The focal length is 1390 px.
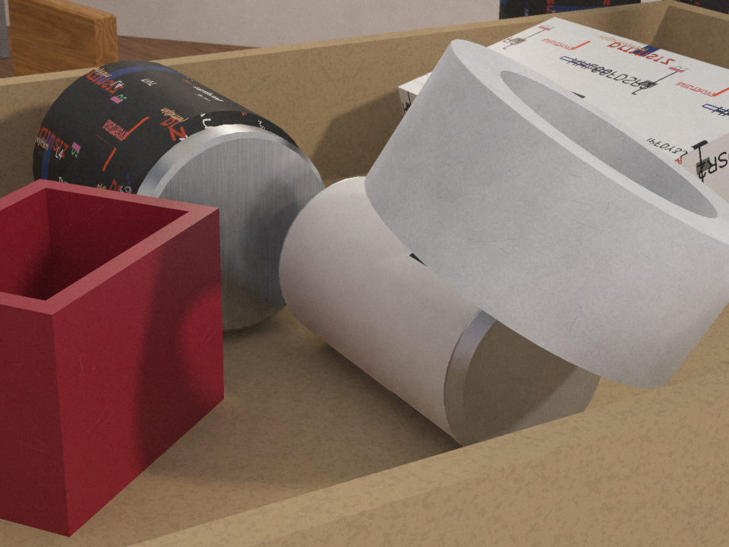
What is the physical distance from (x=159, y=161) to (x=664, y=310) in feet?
0.722

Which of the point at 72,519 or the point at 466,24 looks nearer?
the point at 72,519

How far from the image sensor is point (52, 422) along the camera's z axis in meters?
0.406

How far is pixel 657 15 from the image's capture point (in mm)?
818

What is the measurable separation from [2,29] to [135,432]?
3.531 meters

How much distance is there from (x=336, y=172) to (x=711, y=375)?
1.297 ft

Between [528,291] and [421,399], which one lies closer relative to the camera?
[528,291]

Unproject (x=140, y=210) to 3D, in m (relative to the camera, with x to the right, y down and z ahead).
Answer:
(-0.077, -0.022, 0.480)

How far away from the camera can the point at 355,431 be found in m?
0.483

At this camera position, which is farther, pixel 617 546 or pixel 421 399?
pixel 421 399

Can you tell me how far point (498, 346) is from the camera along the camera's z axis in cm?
43.9

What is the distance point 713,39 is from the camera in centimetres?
79.4

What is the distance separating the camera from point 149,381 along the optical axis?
0.450 m

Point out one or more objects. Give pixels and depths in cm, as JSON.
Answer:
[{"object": "bin", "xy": [100, 343], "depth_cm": 41.8}]

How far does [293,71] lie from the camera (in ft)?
2.308

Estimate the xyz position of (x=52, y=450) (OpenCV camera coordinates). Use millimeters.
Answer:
(-92, 52, 410)

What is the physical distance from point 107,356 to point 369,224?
0.117 meters

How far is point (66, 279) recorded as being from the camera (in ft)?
1.652
